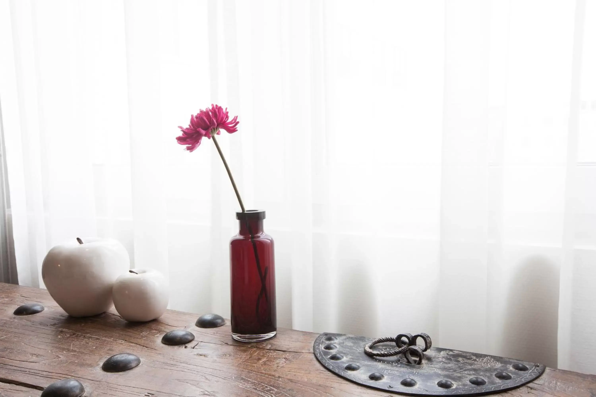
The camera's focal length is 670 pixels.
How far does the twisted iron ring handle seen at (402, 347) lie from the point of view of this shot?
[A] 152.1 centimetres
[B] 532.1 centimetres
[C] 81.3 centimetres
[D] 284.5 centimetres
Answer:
[C] 81.3 centimetres
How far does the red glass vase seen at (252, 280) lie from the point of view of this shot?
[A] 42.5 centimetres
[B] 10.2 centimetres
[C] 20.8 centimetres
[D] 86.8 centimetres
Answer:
[D] 86.8 centimetres
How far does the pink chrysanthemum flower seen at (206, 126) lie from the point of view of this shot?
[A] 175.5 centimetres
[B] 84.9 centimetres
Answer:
[B] 84.9 centimetres
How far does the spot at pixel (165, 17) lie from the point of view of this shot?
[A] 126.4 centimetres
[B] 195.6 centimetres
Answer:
[A] 126.4 centimetres
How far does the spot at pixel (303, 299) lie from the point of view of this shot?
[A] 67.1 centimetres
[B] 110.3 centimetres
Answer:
[B] 110.3 centimetres
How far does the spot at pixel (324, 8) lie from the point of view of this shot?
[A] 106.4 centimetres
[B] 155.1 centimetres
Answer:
[A] 106.4 centimetres
